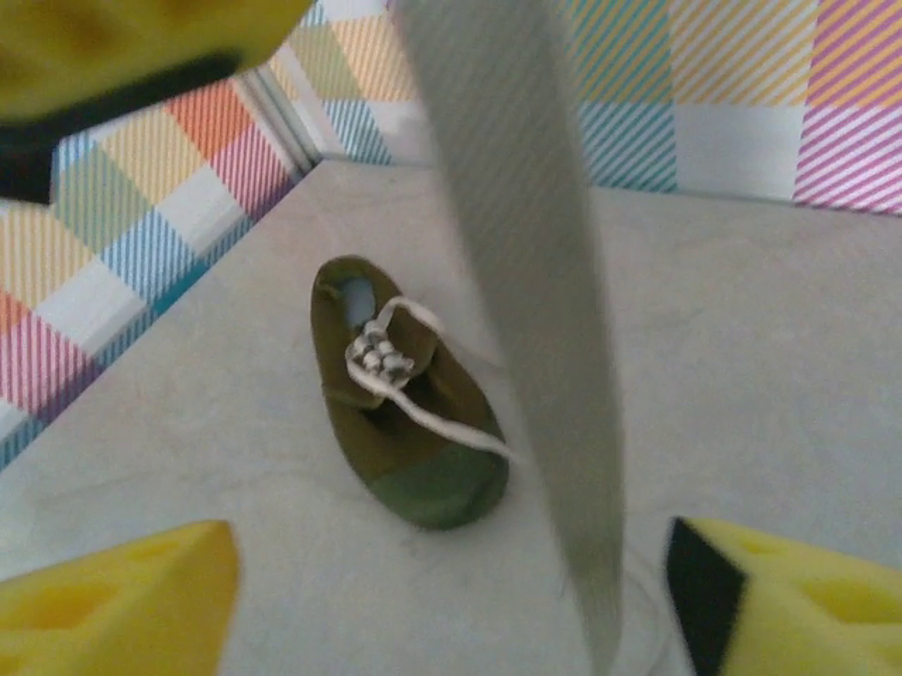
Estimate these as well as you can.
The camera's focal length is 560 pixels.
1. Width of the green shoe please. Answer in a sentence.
The real width of the green shoe is roughly 9.6 cm.
